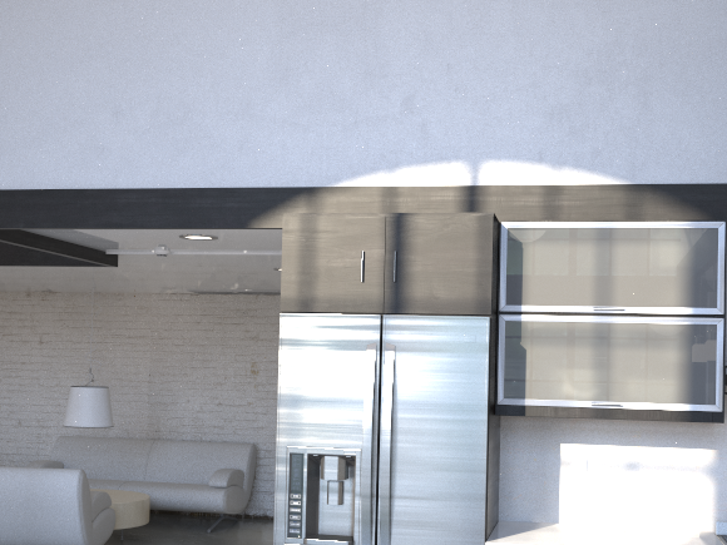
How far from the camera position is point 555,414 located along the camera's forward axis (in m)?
4.59

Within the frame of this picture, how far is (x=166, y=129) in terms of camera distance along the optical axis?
17.8 ft

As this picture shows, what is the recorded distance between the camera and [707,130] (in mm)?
4915

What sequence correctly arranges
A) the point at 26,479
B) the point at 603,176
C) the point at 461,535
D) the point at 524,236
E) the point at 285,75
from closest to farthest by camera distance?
the point at 461,535
the point at 524,236
the point at 603,176
the point at 285,75
the point at 26,479

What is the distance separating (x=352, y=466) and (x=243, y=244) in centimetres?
254

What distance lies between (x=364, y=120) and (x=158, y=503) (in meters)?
6.10

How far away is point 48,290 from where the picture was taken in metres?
11.5

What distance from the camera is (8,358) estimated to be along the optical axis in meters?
11.9

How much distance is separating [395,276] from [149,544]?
5767 mm

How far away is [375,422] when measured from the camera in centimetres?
439

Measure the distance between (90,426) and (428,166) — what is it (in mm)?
5308

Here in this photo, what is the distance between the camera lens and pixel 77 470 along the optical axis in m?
7.83

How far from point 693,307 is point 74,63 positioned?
10.4ft

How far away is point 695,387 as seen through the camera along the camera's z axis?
4.49m

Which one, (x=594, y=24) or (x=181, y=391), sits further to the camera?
(x=181, y=391)

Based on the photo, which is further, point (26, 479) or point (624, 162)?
point (26, 479)

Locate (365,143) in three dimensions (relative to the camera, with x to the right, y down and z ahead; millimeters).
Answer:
(8, -599, 5212)

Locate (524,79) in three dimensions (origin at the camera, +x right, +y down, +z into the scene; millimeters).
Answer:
(728, -871, 5094)

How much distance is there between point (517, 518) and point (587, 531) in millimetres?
377

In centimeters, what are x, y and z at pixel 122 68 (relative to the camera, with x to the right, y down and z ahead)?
(-118, -100, 549)

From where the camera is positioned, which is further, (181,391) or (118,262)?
(181,391)

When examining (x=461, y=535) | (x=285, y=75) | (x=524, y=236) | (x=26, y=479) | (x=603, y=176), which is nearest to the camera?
(x=461, y=535)

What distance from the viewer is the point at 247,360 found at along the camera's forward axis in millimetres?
11347
